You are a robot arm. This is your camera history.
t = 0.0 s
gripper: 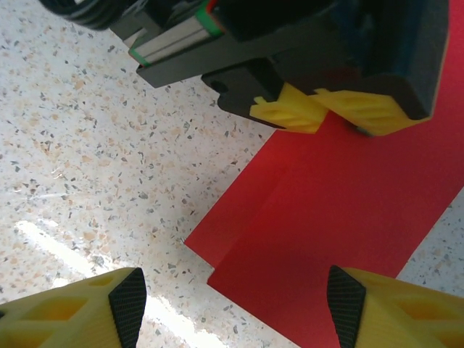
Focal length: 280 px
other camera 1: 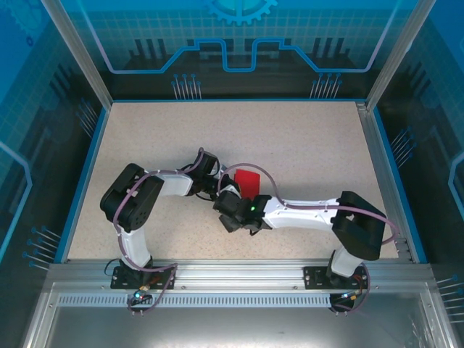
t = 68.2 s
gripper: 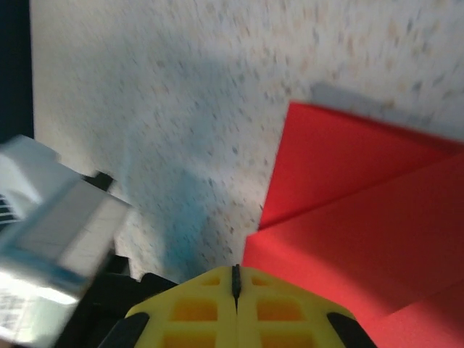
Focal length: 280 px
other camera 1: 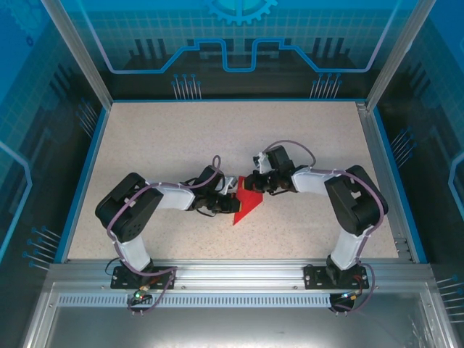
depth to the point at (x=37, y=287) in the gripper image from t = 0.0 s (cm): 14
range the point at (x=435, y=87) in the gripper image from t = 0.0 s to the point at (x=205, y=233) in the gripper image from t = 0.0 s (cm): 11
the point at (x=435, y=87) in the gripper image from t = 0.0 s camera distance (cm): 8
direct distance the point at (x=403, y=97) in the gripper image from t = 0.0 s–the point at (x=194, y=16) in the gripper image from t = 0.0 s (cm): 6
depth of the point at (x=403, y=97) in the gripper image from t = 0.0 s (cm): 7
